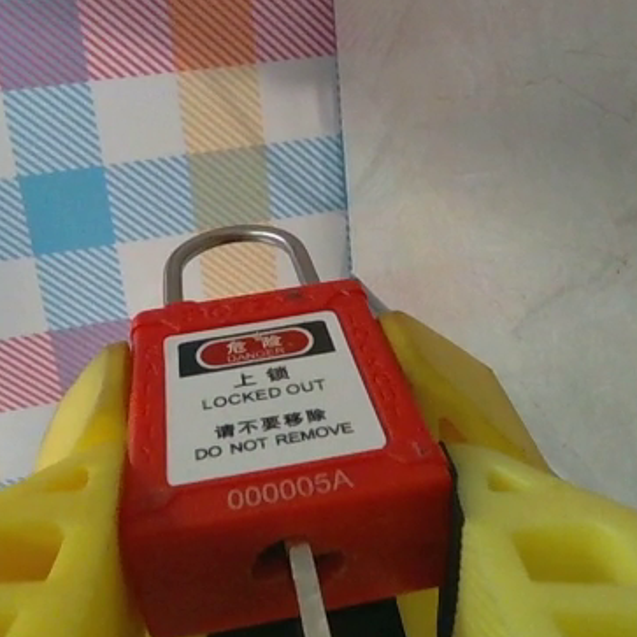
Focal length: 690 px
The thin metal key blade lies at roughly 8 cm from the camera.
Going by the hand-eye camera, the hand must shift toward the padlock up.
